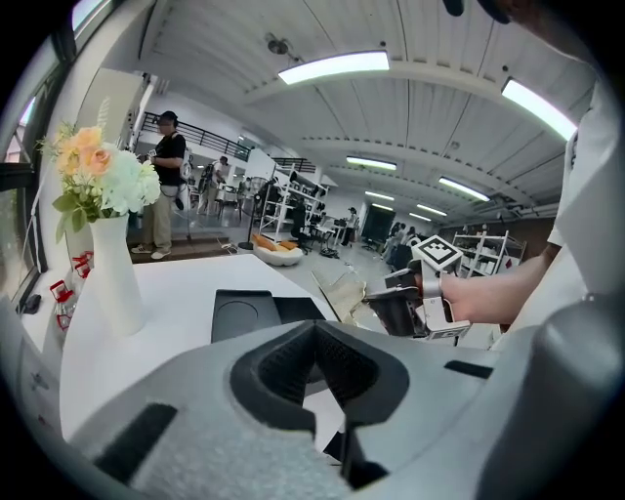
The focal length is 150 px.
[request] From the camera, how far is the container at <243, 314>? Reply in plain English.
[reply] Roughly 0.27 meters.
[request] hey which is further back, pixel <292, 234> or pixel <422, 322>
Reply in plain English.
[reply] My answer is pixel <292, 234>.
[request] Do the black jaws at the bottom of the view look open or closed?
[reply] Partly open
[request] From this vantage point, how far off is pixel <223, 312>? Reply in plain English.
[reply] Its depth is about 0.26 meters.
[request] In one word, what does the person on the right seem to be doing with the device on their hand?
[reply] Grasping
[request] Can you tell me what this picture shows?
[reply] A fisheye view over a gripper's black jaws shows a white table with a vase of flowers, a hand wearing a device with a black-and-white marker, and a large workshop-like room with several people in the background.
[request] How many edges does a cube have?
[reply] Twelve edges
